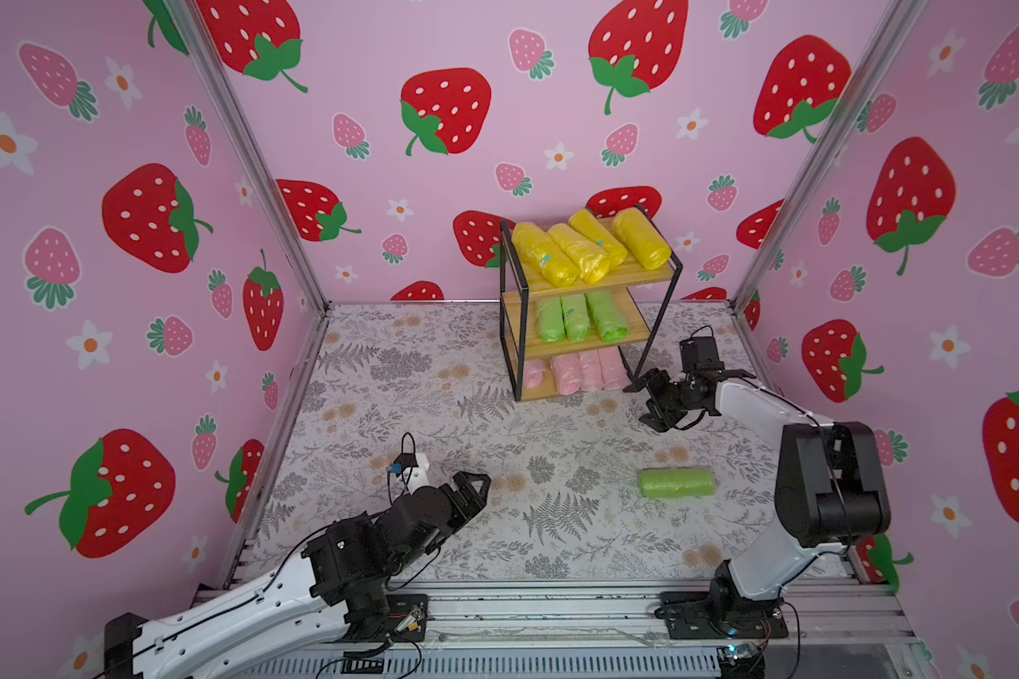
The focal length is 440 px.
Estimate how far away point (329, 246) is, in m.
1.119
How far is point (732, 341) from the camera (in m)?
1.156
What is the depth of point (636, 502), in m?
0.881
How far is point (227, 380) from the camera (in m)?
0.860
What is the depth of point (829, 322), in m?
0.922
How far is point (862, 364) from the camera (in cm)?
83.3
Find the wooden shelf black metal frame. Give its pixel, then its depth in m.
(583, 339), 0.914 m
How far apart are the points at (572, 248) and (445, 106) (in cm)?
39.9
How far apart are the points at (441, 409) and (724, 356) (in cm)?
72.8
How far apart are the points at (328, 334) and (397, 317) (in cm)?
18.5
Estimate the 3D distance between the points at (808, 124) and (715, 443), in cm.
68.6
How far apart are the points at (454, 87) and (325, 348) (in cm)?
69.1
